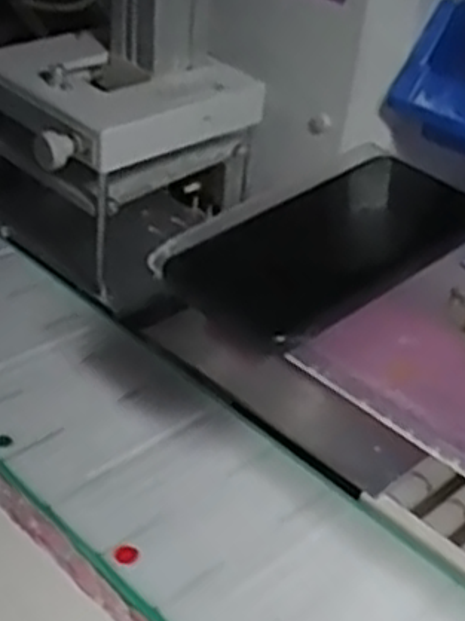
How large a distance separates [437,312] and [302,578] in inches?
5.28

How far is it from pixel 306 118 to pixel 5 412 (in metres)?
0.264

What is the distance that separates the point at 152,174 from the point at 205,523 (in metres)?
0.228

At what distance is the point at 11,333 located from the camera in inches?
21.46

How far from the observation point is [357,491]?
48.3 centimetres

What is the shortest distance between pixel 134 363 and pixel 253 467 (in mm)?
100

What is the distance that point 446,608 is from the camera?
417mm

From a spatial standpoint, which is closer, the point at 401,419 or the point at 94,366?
the point at 401,419

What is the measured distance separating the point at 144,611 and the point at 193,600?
0.021 m

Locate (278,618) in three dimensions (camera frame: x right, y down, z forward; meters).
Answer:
(0.020, 0.131, 0.402)

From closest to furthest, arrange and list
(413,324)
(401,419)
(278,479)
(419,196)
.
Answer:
1. (401,419)
2. (413,324)
3. (278,479)
4. (419,196)

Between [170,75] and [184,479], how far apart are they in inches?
10.14

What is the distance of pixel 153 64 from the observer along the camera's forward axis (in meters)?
0.600

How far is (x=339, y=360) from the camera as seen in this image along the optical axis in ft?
1.357

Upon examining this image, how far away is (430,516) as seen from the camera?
47.5 centimetres

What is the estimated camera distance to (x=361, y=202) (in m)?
0.612

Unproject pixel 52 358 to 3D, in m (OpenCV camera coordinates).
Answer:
(-0.100, 0.027, 0.537)

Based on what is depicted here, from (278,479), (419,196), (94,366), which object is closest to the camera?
(278,479)

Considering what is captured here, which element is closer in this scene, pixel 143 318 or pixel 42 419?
pixel 42 419

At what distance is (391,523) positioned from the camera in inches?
18.21

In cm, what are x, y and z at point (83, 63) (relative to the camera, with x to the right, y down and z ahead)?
(-9.3, -15.5, 61.7)

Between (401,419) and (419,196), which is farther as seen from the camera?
(419,196)

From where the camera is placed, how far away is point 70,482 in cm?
45.7
